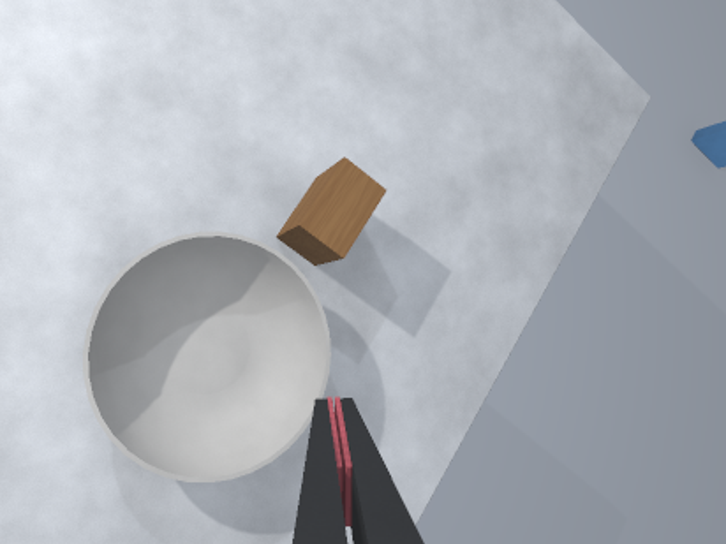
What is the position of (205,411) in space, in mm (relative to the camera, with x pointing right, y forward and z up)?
(-109, 347, -96)

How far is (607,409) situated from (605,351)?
16.6cm

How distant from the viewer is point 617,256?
5.556ft

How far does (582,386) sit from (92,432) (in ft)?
4.98

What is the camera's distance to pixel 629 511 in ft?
5.35

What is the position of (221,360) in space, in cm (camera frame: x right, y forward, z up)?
(-10.0, 35.4, -6.2)

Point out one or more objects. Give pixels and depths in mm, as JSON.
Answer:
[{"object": "bowl", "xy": [207, 356], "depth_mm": 350}, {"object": "block", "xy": [332, 213], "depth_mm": 341}]

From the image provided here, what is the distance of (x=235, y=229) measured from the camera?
36.9 cm

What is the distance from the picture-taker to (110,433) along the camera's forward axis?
0.29 meters

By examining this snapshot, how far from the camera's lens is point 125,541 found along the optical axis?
32.4cm

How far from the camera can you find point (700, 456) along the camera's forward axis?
69.45 inches

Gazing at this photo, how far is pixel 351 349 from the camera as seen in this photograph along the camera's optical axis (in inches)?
15.80

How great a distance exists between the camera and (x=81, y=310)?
12.64 inches

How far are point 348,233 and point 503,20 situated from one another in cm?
28.5
